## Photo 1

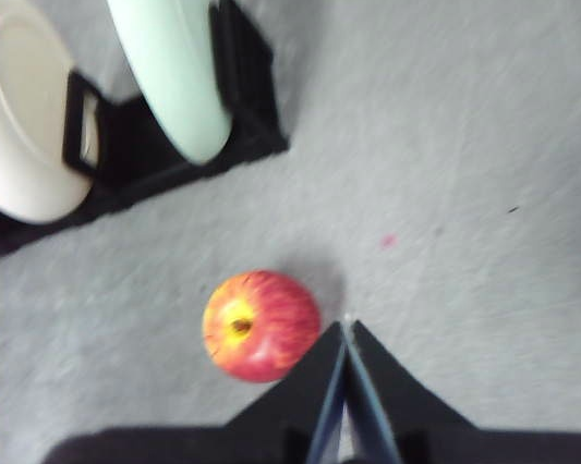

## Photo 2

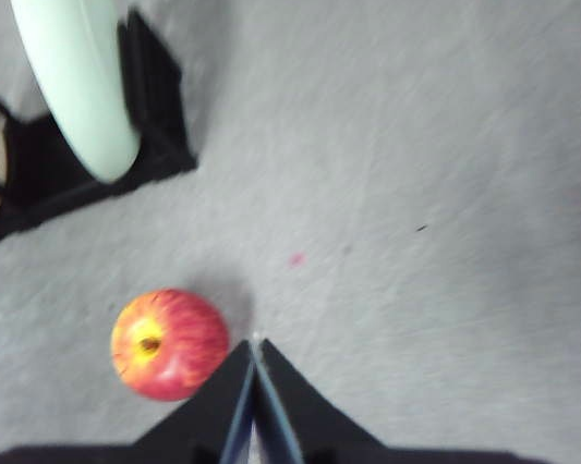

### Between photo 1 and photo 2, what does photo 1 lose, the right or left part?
right

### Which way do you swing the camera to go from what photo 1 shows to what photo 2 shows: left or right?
right

